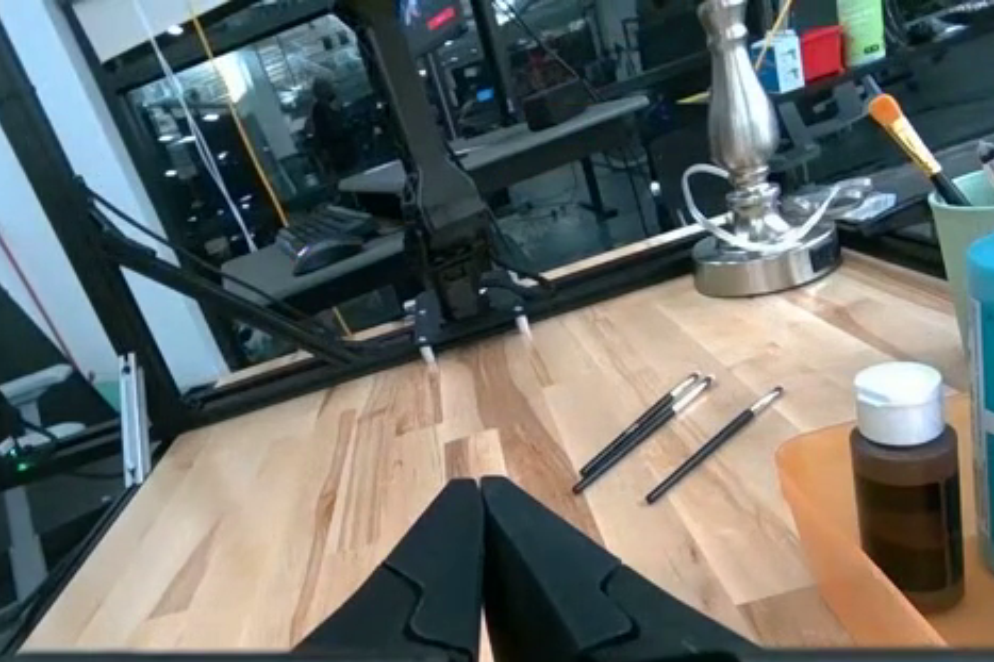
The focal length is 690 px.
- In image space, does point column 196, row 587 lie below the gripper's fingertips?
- yes
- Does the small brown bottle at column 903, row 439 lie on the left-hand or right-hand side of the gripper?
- right
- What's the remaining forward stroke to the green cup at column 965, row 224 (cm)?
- about 27.3 cm
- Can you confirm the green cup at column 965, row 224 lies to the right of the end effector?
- yes
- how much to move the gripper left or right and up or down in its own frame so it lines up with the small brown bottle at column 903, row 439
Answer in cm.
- 16.2 cm right, 5.0 cm down
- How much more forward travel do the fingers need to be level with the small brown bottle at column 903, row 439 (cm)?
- about 12.8 cm
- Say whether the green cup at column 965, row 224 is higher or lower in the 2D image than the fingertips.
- higher
